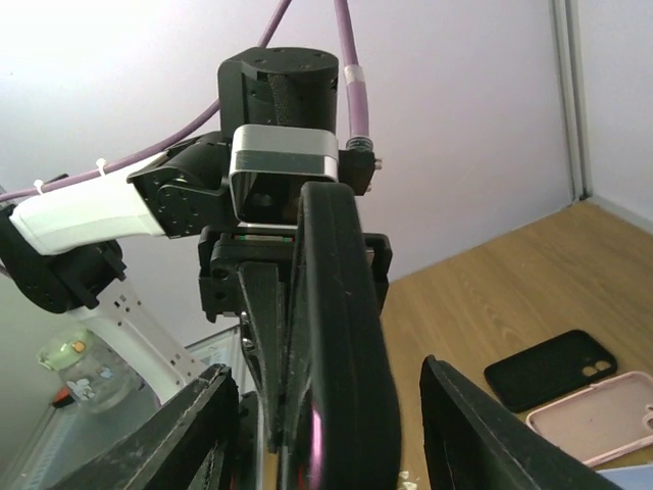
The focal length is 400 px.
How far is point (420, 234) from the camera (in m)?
0.840
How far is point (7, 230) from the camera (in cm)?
37.8
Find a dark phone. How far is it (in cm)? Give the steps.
Position in the image: (569, 361)
Endpoints: (496, 393), (603, 347)
Apparent span = √((603 − 496)² + (393 − 347)²) = 116 px
True span ≈ 15.2 cm
Depth = focal length × true span / apparent span = 400 × 15.2 / 116 = 52.4 cm
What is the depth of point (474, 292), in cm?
70.0
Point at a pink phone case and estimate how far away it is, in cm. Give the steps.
Position in the image: (599, 424)
Endpoints: (585, 389), (612, 459)
Apparent span = √((612 − 585)² + (459 − 389)²) = 75 px
True span ≈ 7.9 cm
Depth = focal length × true span / apparent span = 400 × 7.9 / 75 = 42.1 cm
